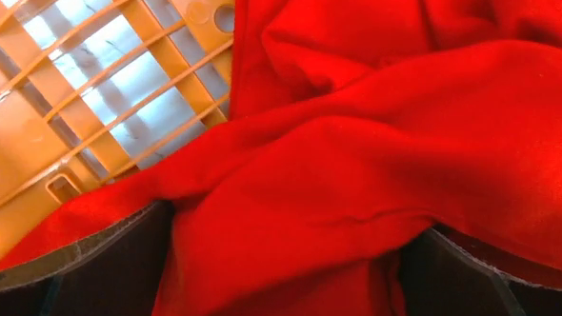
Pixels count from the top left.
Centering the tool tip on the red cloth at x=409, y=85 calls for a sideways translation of 0.040 metres to the right.
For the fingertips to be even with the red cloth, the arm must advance 0.005 metres.
